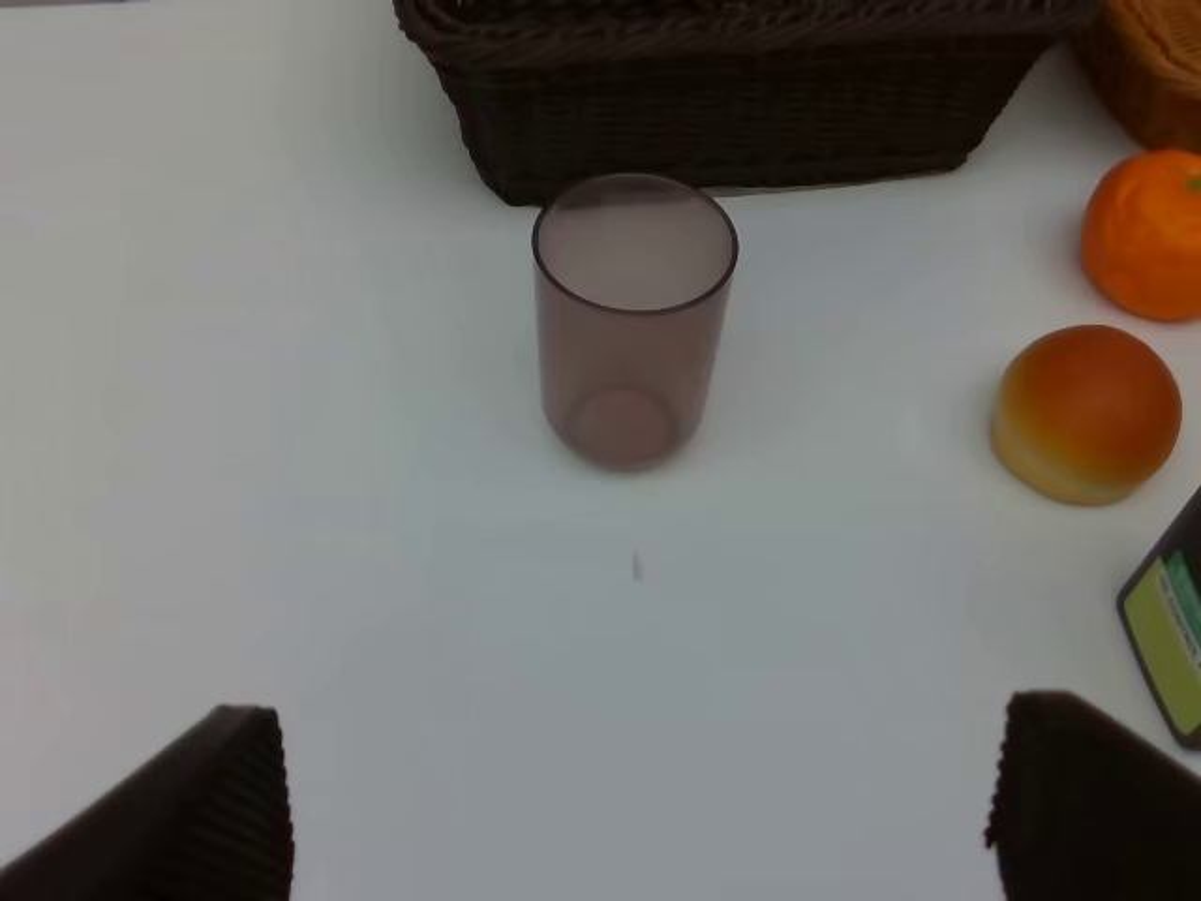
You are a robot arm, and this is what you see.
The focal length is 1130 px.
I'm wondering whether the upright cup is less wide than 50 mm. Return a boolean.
false
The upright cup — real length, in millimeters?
roughly 109 mm
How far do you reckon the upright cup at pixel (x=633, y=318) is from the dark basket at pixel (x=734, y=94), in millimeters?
roughly 172 mm
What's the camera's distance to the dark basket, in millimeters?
roughly 478 mm
